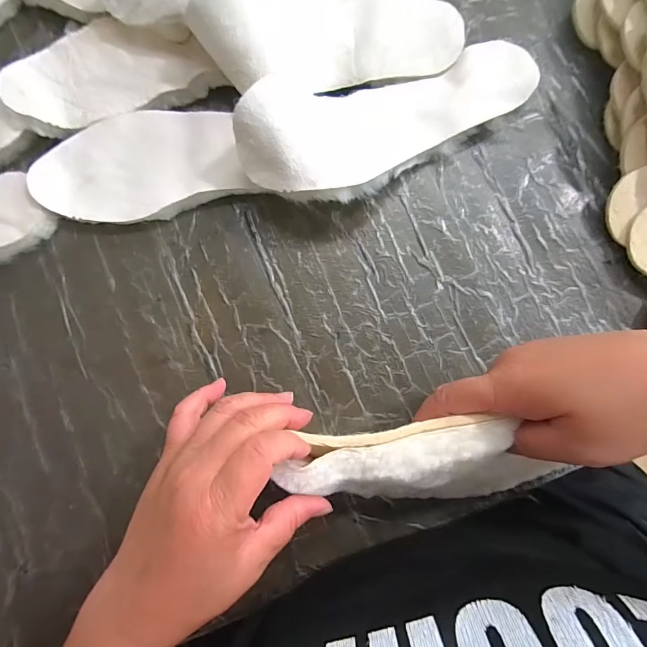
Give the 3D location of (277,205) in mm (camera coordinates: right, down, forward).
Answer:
(-41, -105, 341)

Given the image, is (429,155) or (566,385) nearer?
(566,385)

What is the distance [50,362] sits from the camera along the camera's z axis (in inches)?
13.34

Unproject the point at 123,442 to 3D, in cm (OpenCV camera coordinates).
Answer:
(-16.9, 10.1, 32.6)

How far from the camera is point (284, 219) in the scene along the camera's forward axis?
0.337 metres

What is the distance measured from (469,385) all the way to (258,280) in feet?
0.642

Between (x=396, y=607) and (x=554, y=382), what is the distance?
142 millimetres

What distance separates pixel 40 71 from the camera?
13.70 inches

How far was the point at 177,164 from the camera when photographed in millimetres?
331

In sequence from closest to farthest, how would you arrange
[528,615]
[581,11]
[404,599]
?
[528,615] → [404,599] → [581,11]

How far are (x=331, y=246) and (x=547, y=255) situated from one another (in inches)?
6.99

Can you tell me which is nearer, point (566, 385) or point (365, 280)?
point (566, 385)

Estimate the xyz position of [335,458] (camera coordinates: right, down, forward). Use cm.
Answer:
(0.8, 8.2, 23.4)

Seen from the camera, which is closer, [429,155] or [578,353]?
[578,353]

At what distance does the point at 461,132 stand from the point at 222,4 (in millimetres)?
206

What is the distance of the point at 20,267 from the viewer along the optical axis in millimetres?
344

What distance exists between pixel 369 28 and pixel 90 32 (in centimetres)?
25.2

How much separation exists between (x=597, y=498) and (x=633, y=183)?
0.872 ft

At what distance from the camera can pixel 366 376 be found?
0.316 m

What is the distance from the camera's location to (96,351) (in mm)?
337

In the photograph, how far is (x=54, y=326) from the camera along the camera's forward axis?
341 mm

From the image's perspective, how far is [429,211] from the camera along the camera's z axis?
0.327 m

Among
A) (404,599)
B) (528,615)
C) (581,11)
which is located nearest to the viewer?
(528,615)
